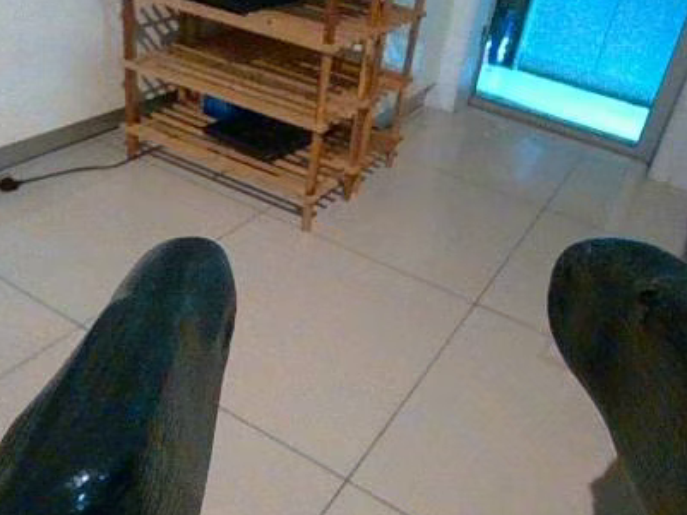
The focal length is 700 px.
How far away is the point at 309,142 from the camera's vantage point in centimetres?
159.9

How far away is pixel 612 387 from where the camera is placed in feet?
0.29

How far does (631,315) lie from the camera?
0.08 metres

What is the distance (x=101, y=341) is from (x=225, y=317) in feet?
0.09

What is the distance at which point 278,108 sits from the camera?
54.92 inches

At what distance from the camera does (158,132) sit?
5.222 feet

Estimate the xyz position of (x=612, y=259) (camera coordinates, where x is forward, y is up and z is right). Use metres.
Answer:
(0.090, 0.000, 0.035)

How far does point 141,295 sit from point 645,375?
5.9 centimetres

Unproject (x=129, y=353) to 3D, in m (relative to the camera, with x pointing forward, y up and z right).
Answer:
(0.071, -0.010, -0.022)

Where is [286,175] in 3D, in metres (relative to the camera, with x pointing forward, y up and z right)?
(1.493, 0.177, -0.121)

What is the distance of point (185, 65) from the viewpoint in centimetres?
150.6

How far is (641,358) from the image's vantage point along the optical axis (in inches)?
3.16

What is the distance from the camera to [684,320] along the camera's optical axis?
0.07 m

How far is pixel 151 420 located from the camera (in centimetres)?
6.5
